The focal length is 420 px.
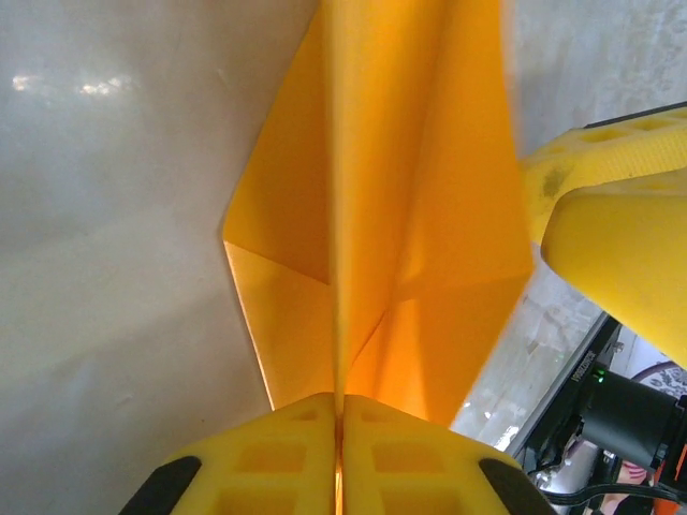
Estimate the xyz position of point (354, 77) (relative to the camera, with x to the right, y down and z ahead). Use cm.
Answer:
(0.3, -3.4, 7.9)

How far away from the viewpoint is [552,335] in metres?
0.26

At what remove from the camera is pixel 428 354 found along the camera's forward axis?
10.3 cm

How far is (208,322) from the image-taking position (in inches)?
2.97

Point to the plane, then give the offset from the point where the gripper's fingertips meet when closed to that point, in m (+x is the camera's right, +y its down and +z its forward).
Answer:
(419, 182), offset (0.018, -0.052, 0.004)

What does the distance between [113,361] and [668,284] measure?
8.8cm

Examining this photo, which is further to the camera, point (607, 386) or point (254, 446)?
point (607, 386)

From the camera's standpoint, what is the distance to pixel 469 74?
0.298 ft

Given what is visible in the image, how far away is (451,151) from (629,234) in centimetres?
3.9

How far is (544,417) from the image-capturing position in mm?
313

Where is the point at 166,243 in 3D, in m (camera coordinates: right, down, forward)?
(-0.026, -0.003, 0.066)

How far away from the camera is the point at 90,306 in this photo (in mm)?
60

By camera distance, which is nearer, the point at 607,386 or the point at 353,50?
the point at 353,50

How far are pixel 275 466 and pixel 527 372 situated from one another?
21.2 cm

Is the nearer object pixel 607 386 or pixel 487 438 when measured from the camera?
pixel 487 438

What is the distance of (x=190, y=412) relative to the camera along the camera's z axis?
78 millimetres

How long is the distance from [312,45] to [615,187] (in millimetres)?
59

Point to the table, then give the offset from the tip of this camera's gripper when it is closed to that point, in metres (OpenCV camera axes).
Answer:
[107,216], offset (-0.033, -0.041, -0.035)

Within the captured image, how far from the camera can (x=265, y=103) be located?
0.07 metres
